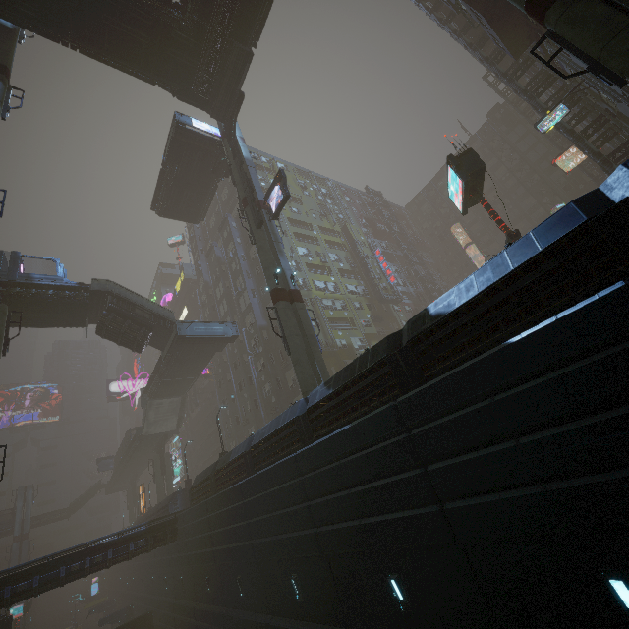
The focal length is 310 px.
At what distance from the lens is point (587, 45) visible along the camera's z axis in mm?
9562

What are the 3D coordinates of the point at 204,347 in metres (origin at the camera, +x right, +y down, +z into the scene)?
(-11.59, 3.48, 33.25)

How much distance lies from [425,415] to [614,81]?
440 inches

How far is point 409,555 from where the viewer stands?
899 cm

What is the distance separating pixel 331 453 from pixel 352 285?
37.5m

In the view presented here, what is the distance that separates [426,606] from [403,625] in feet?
4.10

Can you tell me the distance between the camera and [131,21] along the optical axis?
21656mm

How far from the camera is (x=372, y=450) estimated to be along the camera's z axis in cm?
989

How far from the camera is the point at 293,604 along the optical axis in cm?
1330

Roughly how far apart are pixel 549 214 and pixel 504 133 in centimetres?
1945

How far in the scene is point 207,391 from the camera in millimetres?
53594

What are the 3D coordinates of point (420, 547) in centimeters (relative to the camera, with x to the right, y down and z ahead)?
(293, 648, 873)

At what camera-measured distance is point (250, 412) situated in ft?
123

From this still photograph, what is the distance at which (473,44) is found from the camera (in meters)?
31.4

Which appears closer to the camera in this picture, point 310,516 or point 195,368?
point 310,516

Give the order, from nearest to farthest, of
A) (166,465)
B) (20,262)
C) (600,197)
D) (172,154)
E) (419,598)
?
(600,197) → (419,598) → (20,262) → (172,154) → (166,465)

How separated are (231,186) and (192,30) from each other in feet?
81.4

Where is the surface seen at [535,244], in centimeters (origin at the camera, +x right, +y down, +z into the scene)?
(508, -162, 725)

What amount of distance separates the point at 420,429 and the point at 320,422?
4.92 metres

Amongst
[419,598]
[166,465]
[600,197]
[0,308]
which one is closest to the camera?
[600,197]

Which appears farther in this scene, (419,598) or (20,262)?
(20,262)

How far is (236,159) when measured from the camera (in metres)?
26.3

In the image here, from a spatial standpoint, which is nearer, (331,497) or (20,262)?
(331,497)
